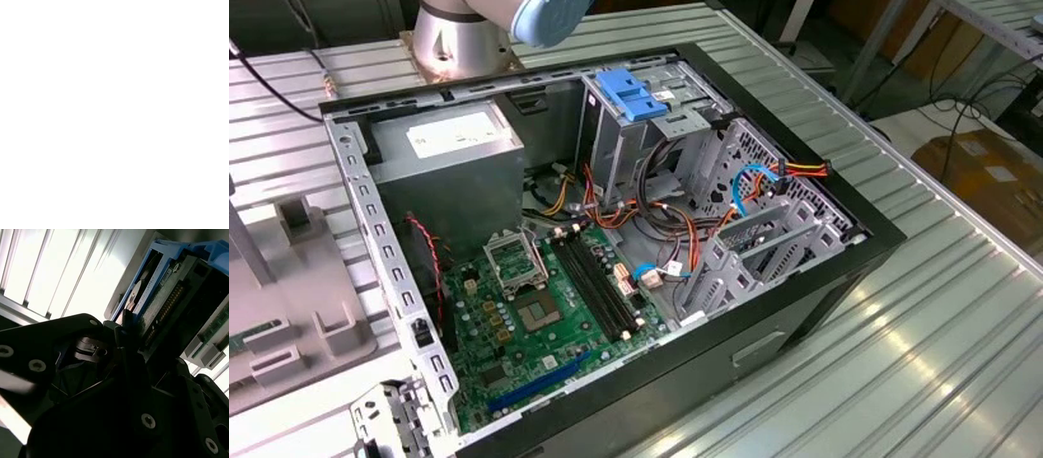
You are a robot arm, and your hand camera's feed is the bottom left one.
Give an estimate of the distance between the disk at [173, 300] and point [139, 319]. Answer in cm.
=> approx. 4.3 centimeters
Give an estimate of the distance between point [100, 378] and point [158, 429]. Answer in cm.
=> approx. 4.8 centimeters
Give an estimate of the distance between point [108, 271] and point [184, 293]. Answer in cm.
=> approx. 19.6 centimeters
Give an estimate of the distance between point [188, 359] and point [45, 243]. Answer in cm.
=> approx. 28.9 centimeters
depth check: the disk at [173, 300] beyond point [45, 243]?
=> no
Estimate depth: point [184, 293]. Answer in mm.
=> approx. 104 millimeters
